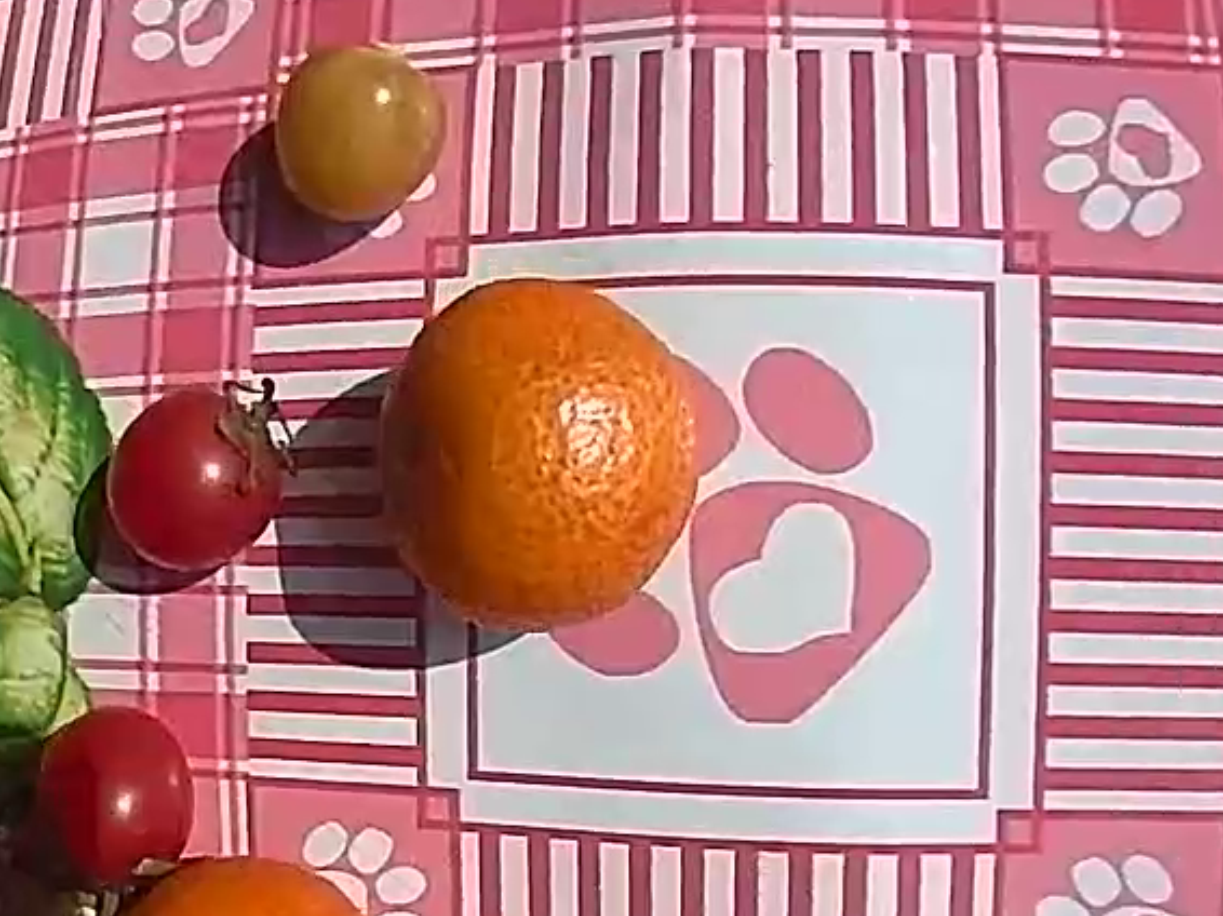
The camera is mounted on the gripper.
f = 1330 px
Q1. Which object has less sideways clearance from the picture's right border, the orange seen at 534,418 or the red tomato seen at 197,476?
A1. the orange

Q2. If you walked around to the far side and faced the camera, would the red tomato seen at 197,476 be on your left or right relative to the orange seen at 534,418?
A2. right

